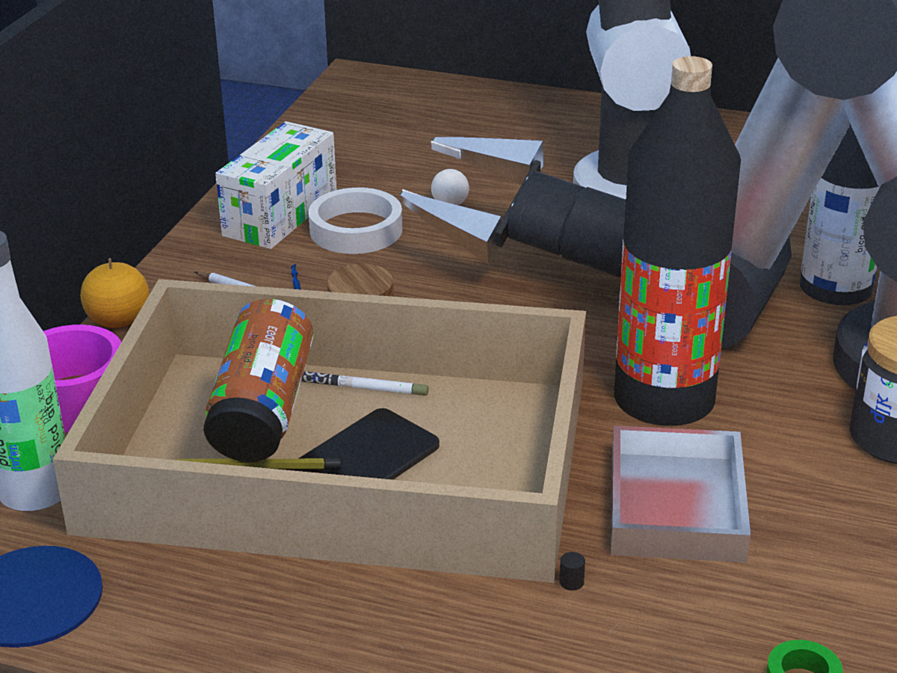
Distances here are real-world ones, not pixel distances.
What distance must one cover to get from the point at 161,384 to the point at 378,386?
0.193 meters

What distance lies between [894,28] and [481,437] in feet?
1.516

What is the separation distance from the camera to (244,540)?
1183 millimetres

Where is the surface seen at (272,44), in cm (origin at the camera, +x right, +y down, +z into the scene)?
(-43.2, -71.6, 380.7)

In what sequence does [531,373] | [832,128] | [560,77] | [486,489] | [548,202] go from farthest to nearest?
[560,77] → [548,202] → [531,373] → [832,128] → [486,489]

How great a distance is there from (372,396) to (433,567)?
227 mm

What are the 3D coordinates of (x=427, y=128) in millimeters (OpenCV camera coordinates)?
(-25, -240, 1793)

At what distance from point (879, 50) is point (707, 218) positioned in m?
0.182

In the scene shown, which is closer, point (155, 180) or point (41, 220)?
point (41, 220)

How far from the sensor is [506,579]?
116.1 cm

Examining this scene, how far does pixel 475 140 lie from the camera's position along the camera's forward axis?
59.67 inches

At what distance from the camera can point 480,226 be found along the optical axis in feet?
4.764

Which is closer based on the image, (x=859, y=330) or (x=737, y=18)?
(x=859, y=330)

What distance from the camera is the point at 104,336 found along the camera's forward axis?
4.440 ft

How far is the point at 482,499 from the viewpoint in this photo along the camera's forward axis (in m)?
1.124

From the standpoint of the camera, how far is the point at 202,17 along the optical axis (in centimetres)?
197.8

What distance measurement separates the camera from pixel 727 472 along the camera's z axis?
125.9 centimetres
